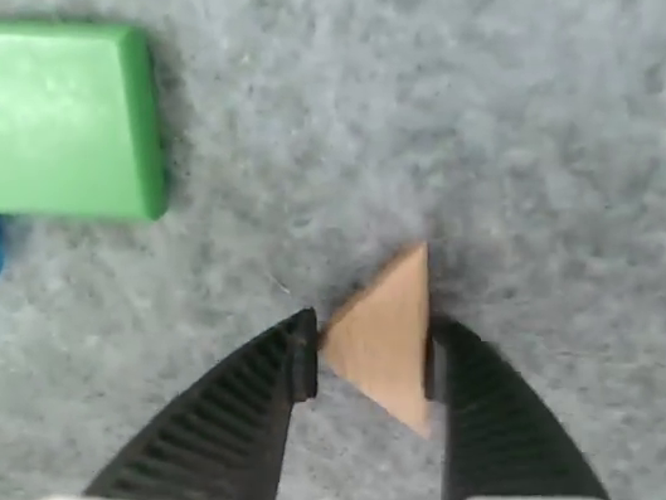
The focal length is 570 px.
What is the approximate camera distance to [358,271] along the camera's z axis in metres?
0.120

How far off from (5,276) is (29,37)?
2.42 inches

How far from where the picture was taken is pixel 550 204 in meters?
0.105

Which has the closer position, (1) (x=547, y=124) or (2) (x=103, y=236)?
(1) (x=547, y=124)

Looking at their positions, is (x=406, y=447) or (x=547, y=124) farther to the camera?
(x=406, y=447)

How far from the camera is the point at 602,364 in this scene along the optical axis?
121 mm

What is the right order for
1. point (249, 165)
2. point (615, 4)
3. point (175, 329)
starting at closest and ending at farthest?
point (615, 4), point (249, 165), point (175, 329)

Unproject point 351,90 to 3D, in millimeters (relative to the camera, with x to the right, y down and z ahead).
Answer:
(3, -28, 100)

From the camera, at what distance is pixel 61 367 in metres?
0.151

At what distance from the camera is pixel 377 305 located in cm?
11.4

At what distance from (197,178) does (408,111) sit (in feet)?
0.145

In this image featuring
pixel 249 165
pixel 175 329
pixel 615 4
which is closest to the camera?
pixel 615 4

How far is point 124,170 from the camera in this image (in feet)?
0.366

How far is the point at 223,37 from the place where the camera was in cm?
9.9

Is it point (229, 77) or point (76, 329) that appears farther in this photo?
point (76, 329)

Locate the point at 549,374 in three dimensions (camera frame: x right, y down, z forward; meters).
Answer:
(0.047, 0.027, 0.124)

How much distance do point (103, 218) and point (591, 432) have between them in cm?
11.8

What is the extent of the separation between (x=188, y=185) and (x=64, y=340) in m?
0.059

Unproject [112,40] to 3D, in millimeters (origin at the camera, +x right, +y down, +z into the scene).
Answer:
(-38, -36, 100)

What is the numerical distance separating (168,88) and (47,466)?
126 millimetres

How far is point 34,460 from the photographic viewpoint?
0.567 feet

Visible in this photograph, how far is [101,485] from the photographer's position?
8.3cm
